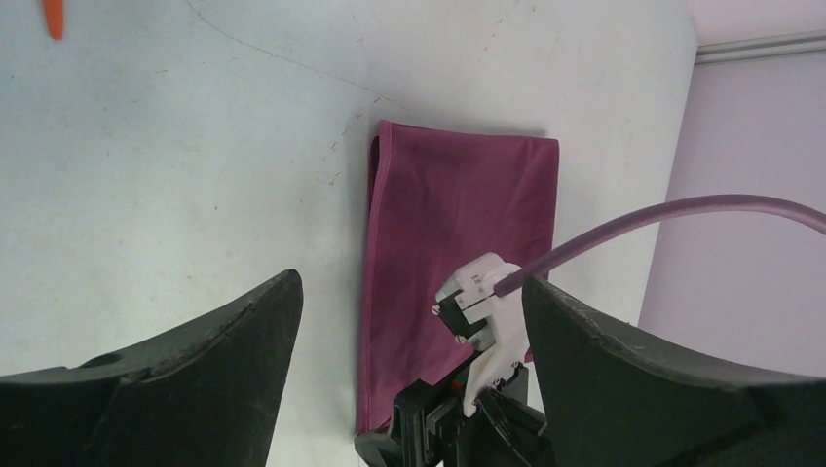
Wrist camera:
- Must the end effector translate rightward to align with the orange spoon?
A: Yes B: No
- B: No
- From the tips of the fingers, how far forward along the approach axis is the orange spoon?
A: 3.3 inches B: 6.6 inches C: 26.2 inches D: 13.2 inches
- A: 3.3 inches
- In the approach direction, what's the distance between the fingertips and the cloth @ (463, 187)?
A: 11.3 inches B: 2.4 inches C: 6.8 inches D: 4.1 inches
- C: 6.8 inches
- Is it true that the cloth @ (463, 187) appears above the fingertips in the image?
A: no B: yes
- B: yes
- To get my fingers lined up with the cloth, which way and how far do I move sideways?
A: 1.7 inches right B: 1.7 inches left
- A: 1.7 inches right
